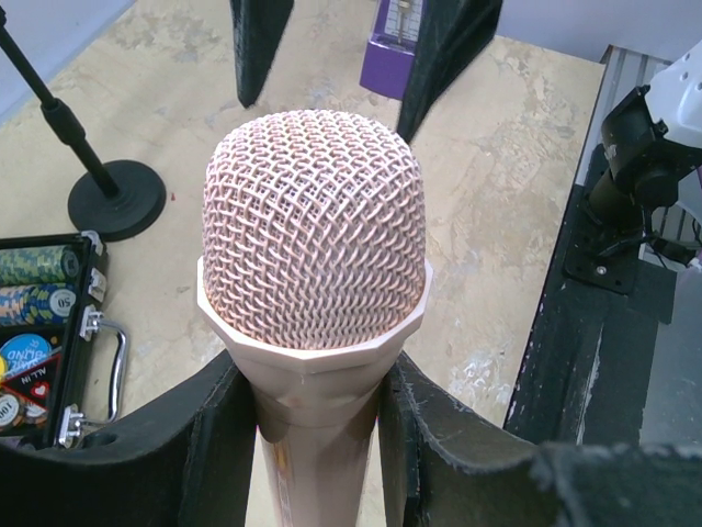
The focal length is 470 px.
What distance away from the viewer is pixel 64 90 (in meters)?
0.641

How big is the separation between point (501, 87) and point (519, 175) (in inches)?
6.05

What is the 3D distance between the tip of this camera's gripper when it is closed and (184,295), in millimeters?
381

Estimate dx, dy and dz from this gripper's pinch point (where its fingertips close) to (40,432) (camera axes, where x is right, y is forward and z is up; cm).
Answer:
(-26.1, 25.2, -12.1)

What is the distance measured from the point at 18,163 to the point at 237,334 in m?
0.644

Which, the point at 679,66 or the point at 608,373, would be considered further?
the point at 608,373

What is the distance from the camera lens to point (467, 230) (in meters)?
0.536

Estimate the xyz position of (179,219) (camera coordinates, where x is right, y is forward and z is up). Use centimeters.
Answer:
(-19.8, 53.9, 5.1)

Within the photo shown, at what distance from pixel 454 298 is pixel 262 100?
369 mm

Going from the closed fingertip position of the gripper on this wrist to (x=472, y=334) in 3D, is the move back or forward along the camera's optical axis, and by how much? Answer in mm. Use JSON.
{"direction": "forward", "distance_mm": 327}

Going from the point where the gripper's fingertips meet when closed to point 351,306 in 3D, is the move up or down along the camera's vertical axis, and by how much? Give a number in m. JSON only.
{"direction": "up", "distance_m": 0.018}

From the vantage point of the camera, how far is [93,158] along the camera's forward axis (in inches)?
18.88

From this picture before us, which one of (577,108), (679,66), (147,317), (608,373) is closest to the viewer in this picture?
(679,66)

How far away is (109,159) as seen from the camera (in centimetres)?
58.1

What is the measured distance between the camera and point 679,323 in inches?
18.70

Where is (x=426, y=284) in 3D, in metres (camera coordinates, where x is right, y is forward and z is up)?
(0.016, 0.098, -0.004)

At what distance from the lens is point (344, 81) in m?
0.652

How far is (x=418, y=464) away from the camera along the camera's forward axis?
73 mm

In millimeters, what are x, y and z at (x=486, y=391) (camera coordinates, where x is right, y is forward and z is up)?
(128, 447, -121)

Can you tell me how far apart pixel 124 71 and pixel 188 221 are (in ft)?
0.942

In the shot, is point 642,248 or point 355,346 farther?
point 642,248

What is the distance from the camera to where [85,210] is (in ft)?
1.721

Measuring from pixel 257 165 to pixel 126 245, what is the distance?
499 millimetres

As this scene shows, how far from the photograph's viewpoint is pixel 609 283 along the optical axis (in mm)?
488

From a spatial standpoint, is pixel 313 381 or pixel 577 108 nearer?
pixel 313 381

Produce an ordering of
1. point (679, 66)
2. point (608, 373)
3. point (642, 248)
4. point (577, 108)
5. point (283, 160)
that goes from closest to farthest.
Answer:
point (283, 160) < point (679, 66) < point (608, 373) < point (642, 248) < point (577, 108)

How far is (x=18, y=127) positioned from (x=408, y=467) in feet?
2.374
